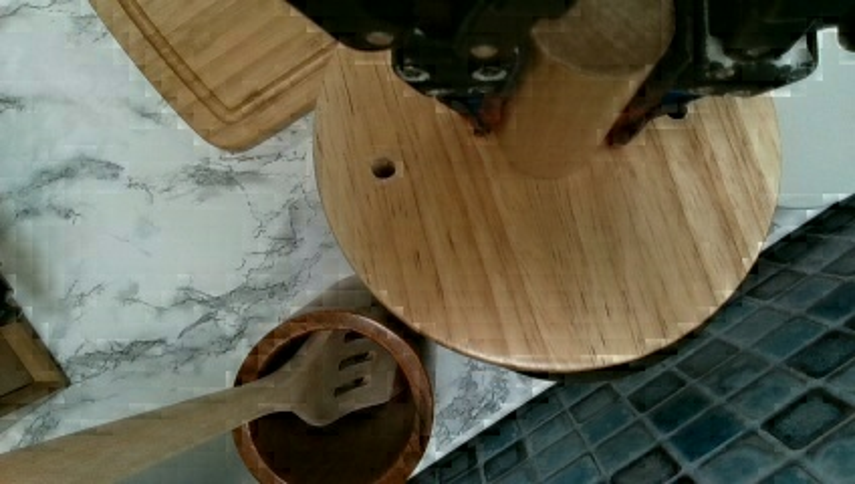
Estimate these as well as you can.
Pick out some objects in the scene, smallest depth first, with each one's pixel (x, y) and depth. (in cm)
1. brown wooden bowl: [378, 444]; 32.2 cm
2. slotted wooden spatula: [331, 376]; 33.2 cm
3. rectangular wooden cutting board: [236, 71]; 39.4 cm
4. brown wooden object: [29, 372]; 39.7 cm

